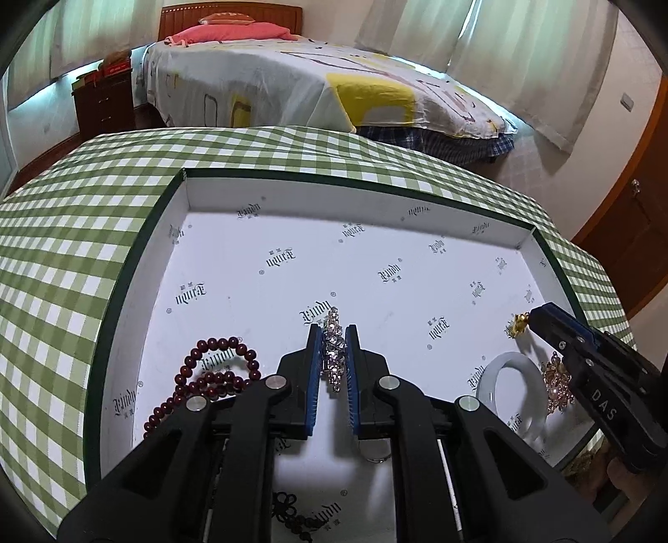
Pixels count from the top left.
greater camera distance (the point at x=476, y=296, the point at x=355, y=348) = The point at x=476, y=296
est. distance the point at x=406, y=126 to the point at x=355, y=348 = 47.5 cm
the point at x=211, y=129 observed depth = 25.7 cm
